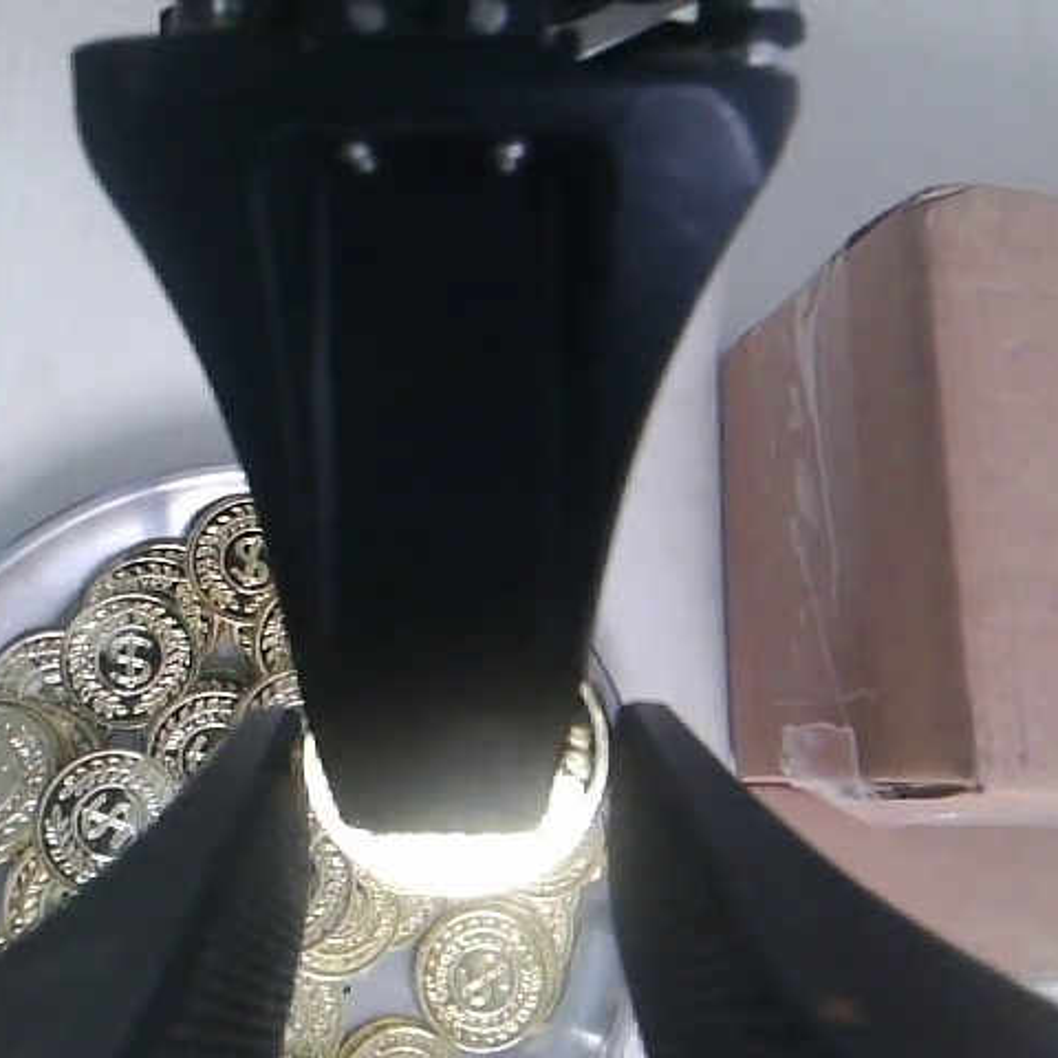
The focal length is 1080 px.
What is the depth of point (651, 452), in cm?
33.2
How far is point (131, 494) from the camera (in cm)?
28.4
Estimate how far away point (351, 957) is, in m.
0.279
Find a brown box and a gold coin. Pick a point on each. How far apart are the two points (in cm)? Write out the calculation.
Brown box: at (940, 408), depth ≈ 24.1 cm
Gold coin: at (483, 968), depth ≈ 28.3 cm
Offset across the image ≈ 17.3 cm
Depth offset = 28.3 - 24.1 = 4.2 cm
Straight-line distance = √(offset across the image² + depth offset²) = √(17.3² + 4.2²) = 17.8 cm
